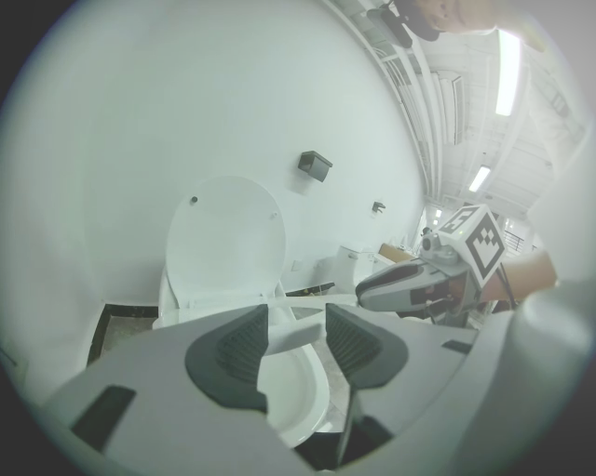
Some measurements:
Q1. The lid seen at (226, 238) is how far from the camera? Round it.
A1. 39 cm

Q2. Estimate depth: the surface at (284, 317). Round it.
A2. 42 cm

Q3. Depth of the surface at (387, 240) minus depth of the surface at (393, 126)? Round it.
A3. 98 cm

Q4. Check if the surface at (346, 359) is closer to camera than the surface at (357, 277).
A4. yes

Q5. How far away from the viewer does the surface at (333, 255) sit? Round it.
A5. 132 cm

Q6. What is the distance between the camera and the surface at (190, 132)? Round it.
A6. 42 cm

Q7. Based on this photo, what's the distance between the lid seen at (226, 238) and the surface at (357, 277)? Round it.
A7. 93 cm

